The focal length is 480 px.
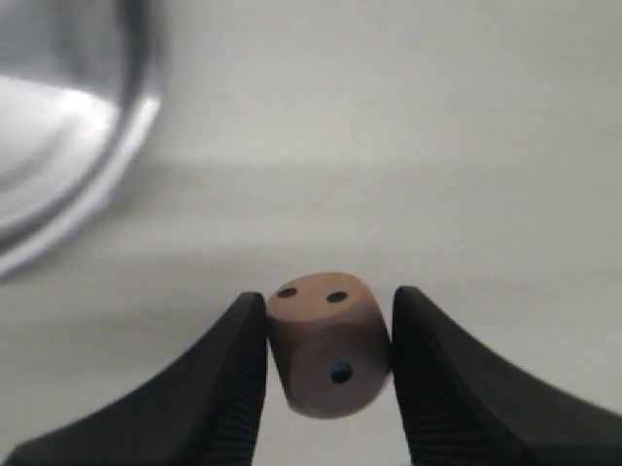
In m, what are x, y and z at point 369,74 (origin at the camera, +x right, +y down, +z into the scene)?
(0.031, -0.071, 0.245)

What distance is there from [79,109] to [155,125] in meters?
0.032

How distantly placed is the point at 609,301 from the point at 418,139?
0.545 ft

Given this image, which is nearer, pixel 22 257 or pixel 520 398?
pixel 520 398

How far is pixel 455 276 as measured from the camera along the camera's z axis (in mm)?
269

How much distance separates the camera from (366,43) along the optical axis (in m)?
0.243

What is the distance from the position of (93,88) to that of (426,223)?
0.578 ft

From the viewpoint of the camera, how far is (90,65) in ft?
0.690

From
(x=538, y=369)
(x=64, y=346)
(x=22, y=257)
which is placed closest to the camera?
(x=22, y=257)

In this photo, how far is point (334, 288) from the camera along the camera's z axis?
0.128m

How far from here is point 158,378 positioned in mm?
78

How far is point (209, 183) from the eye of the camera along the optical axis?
9.02 inches

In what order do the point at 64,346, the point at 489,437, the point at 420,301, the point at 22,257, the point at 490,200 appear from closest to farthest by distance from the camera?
1. the point at 489,437
2. the point at 420,301
3. the point at 22,257
4. the point at 64,346
5. the point at 490,200

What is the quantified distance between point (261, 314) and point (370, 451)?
0.631ft

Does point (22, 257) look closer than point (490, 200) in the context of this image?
Yes

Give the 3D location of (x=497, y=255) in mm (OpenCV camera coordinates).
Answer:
(107, 24, 276)

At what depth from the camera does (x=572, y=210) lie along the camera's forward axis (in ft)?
0.940

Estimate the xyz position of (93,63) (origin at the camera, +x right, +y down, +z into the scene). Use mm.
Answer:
(-94, -66, 210)

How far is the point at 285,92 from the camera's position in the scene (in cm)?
23.5

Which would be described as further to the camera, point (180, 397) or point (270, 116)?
point (270, 116)

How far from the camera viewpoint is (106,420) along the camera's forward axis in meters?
0.063

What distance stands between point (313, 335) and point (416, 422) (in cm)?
2.8
